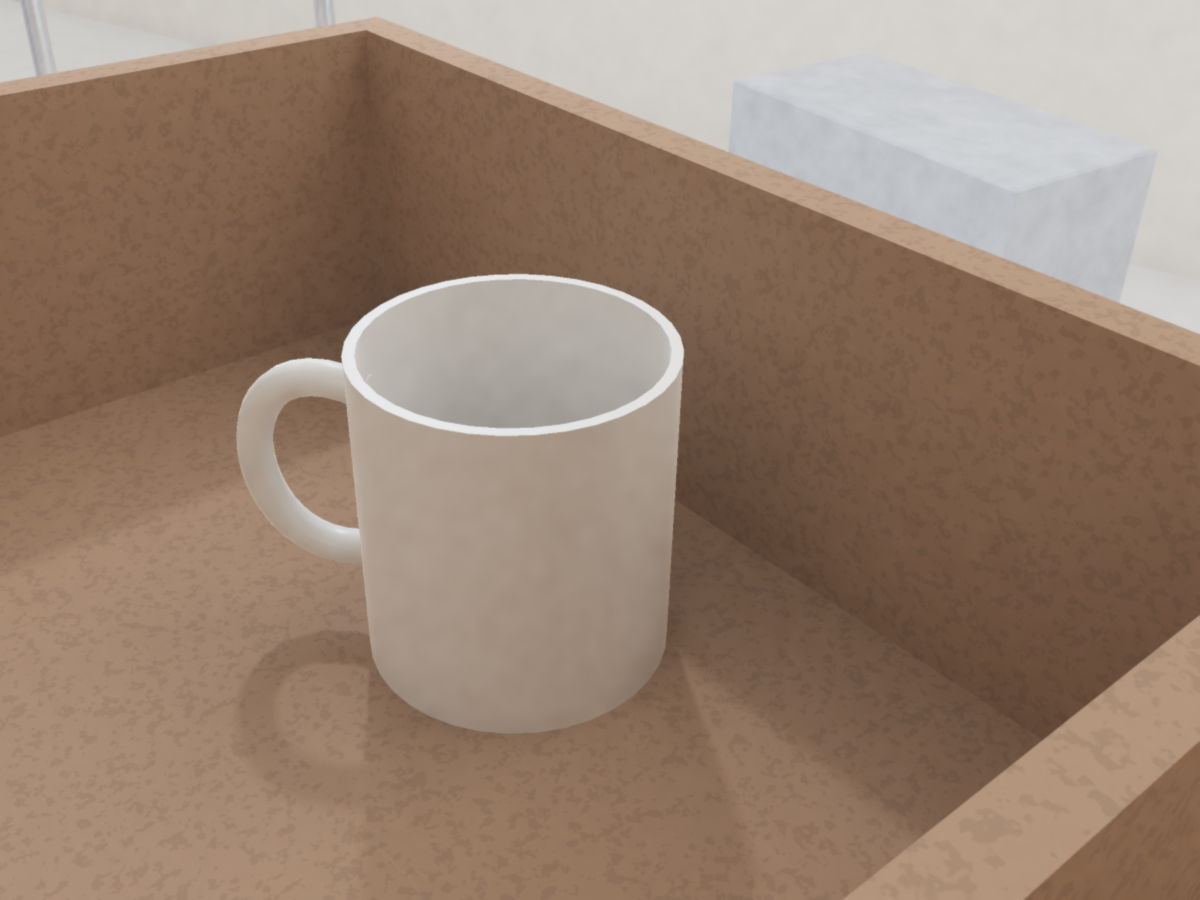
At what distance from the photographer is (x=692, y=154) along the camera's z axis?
0.375 meters

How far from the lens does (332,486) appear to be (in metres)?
0.435

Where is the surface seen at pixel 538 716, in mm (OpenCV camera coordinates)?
(-16, 69, 337)

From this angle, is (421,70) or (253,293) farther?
(253,293)

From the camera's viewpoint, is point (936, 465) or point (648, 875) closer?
point (648, 875)

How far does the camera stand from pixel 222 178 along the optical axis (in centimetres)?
47.0

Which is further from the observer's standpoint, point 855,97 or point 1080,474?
point 855,97

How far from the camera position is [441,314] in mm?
358

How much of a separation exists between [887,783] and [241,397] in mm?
279

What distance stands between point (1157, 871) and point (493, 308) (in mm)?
228

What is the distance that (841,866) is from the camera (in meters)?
0.305

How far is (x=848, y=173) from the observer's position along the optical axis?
1.899 metres

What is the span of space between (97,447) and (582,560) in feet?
0.729

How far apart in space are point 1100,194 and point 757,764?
163.7 centimetres

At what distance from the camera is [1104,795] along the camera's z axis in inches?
6.69

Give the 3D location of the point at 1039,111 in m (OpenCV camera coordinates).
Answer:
(0.658, -0.507, 1.935)

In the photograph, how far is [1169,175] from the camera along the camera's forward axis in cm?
246.8
